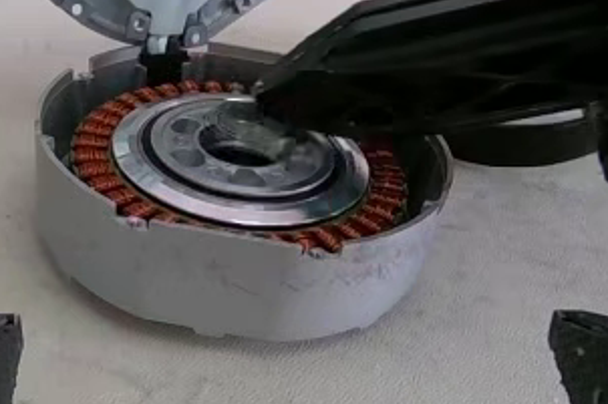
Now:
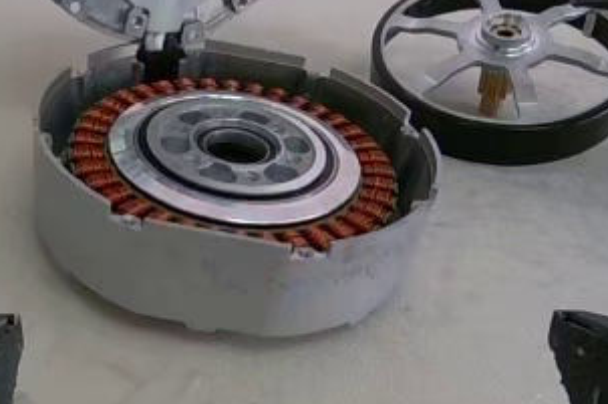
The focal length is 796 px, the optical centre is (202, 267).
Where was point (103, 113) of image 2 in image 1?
[106, 117]
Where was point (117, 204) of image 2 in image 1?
[122, 206]
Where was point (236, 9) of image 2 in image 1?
[240, 10]
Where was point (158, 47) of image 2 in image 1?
[160, 50]
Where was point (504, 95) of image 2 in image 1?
moved
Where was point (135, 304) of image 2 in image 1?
[141, 309]
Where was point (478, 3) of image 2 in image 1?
moved
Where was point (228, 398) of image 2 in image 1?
out of view
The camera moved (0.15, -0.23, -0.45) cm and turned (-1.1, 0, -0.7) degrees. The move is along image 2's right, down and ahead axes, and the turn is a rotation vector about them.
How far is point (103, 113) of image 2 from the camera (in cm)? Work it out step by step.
Match in image 1: (106, 117)
Lens distortion: small
With the camera's turn undone = (106, 117) rotated by (1.1, 0, 0.7) degrees = (108, 100)
Parallax in y = 100 - 113 = -13 px
Pixels from centre = 100 - 267 = -167 px
Depth = (focal length * move down - pixels from centre * move ahead) / parallax = (796 * (-0.23) - (-167) * (-0.45)) / (-13) = (-183.08 - 75.15) / (-13) = -258.23 / (-13) = 19.9 cm
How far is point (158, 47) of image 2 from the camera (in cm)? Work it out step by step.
Match in image 1: (160, 50)
Lens distortion: small
With the camera's turn undone = (160, 50) rotated by (1.1, 0, 0.7) degrees = (163, 33)
Parallax in y = 33 - 47 = -14 px
Pixels from centre = 33 - 267 = -234 px
Depth = (focal length * move down - pixels from centre * move ahead) / parallax = (796 * (-0.23) - (-234) * (-0.45)) / (-14) = (-183.08 - 105.3) / (-14) = -288.38 / (-14) = 20.6 cm
